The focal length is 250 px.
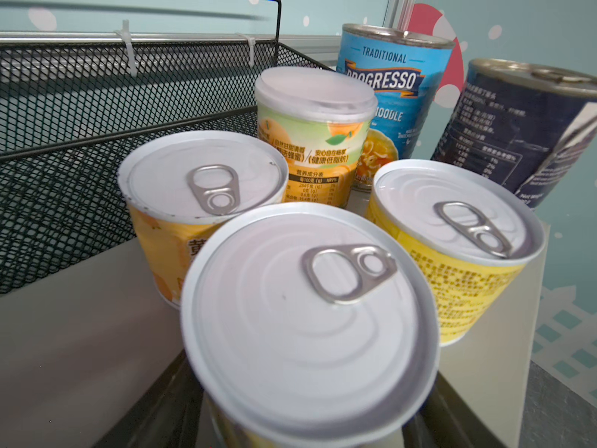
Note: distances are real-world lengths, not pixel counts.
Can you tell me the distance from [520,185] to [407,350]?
0.139m

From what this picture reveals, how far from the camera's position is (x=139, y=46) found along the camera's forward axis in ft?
0.784

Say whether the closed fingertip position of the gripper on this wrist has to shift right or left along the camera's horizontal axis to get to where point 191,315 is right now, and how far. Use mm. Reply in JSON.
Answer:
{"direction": "left", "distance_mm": 27}

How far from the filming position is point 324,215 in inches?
3.94

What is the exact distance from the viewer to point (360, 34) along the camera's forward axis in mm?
171

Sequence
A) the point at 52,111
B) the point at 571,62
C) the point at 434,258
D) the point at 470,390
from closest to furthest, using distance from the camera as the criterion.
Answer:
the point at 434,258, the point at 470,390, the point at 52,111, the point at 571,62

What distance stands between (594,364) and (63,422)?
2.517 feet

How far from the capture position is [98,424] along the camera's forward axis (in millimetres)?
96

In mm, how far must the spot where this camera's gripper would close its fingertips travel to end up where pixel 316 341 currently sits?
38

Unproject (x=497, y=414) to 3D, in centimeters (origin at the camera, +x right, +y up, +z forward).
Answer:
(8.9, -7.9, 11.3)

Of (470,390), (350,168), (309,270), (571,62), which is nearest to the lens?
(309,270)

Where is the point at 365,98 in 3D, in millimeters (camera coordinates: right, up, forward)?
(38, 67, 140)

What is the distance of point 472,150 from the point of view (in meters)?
0.150

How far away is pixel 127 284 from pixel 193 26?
0.298 metres

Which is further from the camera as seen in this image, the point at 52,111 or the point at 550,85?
the point at 52,111

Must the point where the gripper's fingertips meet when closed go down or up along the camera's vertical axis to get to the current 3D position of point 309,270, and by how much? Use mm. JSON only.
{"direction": "up", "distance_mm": 35}

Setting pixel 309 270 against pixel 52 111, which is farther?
pixel 52 111

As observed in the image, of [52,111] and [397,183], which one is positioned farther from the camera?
[52,111]

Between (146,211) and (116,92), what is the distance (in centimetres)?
24.5

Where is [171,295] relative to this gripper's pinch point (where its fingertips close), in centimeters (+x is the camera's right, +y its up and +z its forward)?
(-6.4, 1.4, 3.2)

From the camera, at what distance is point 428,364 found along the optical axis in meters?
0.063

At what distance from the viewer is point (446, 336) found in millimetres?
127

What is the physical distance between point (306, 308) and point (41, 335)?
131 mm

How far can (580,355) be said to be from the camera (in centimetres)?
48.6

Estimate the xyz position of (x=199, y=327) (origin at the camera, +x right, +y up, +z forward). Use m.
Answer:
(-0.025, -0.024, 0.063)

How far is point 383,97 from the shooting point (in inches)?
7.12

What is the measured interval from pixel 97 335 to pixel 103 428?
38 mm
